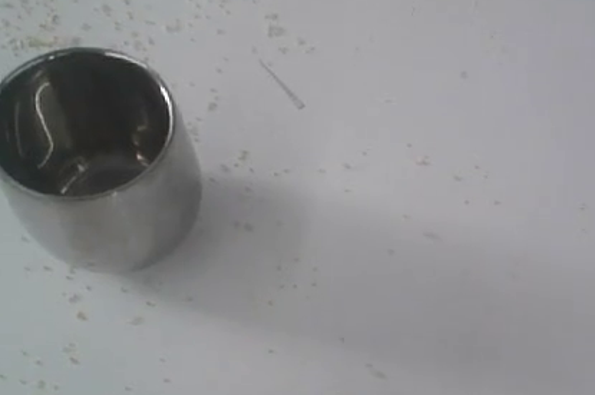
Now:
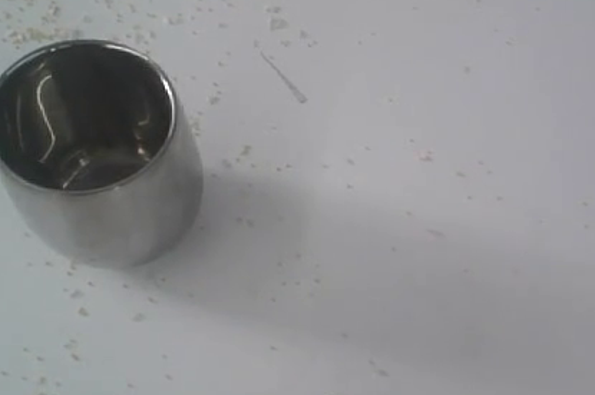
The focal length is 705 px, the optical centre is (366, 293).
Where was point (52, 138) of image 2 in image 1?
[50, 144]
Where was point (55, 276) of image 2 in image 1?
[53, 281]
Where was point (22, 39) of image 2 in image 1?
[20, 46]
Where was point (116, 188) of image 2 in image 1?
[114, 192]
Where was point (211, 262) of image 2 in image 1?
[209, 266]
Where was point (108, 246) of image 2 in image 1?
[106, 251]
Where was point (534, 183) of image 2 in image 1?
[529, 187]
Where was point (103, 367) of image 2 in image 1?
[102, 370]
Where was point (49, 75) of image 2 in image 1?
[47, 82]
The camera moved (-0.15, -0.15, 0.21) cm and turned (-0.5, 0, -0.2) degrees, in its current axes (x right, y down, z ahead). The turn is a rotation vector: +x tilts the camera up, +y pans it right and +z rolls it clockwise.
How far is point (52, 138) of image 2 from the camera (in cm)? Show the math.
In image 1: (50, 144)
Lens distortion: small
With the camera's turn undone = (50, 144) rotated by (0.5, 0, 0.2) degrees = (50, 136)
Disparity in x = 50 - 52 = -2 px, too small to triangulate
Depth: about 30.3 cm
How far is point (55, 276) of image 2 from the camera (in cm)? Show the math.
In image 1: (53, 281)
Lens distortion: small
With the camera's turn undone = (53, 281) rotated by (0.5, 0, 0.2) degrees = (53, 274)
Disparity in x = 53 - 55 = -2 px, too small to triangulate
Depth: about 32.5 cm
